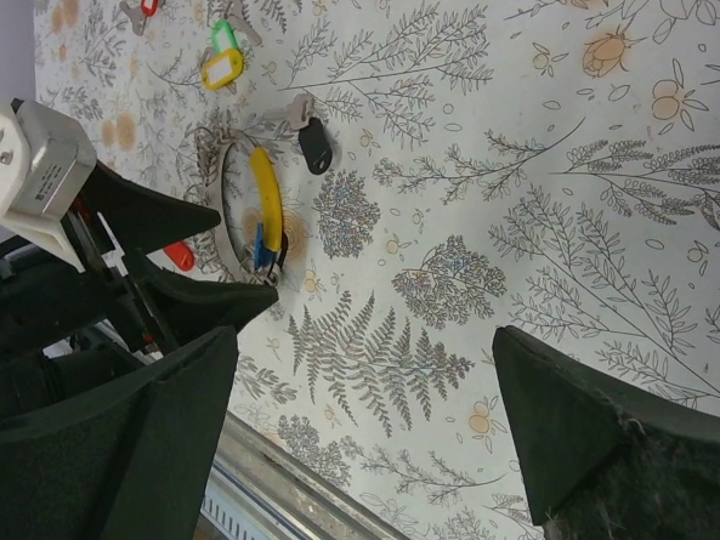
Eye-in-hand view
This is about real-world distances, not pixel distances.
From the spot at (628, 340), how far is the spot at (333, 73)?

24.3 centimeters

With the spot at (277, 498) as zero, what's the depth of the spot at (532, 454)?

-30.0 centimeters

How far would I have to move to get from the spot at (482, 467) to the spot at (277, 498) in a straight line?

21.2 centimeters

